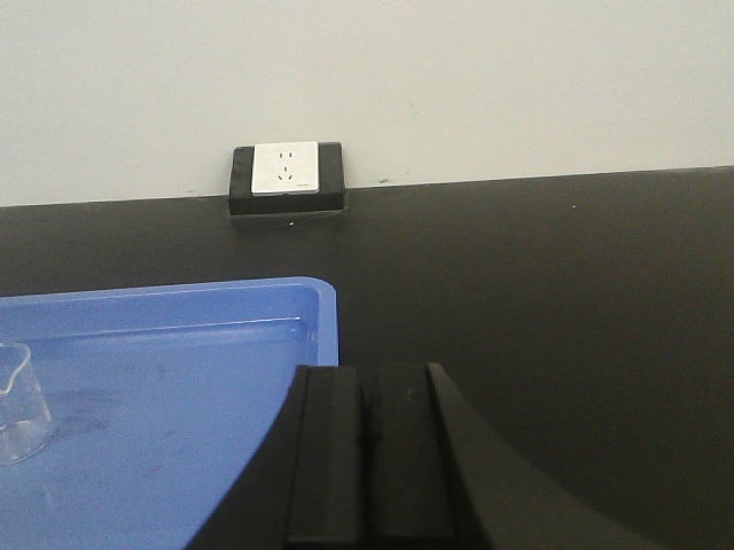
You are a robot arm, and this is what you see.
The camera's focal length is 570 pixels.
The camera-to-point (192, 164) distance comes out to 31 inches.
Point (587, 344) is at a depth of 17 inches.
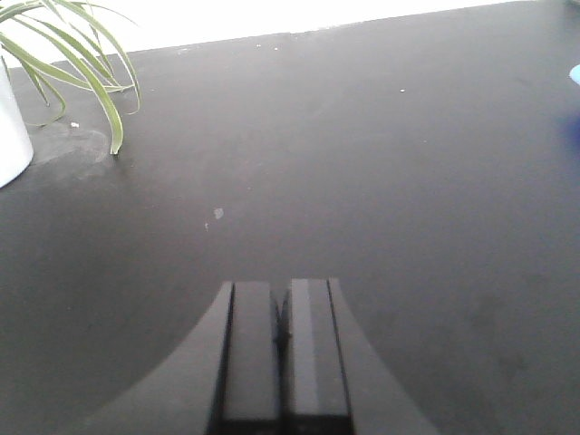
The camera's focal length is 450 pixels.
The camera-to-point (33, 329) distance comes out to 12 inches.
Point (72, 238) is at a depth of 15 inches.
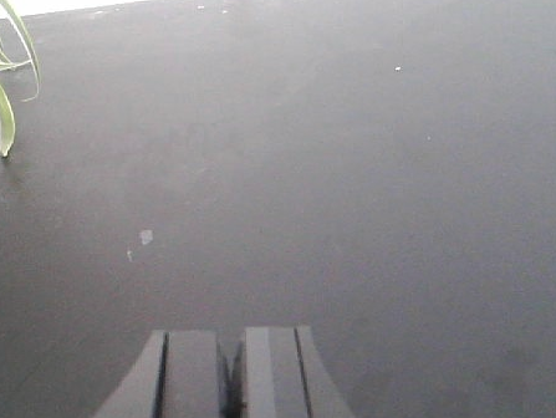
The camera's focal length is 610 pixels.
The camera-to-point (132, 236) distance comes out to 15 inches.
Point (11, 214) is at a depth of 16 inches.
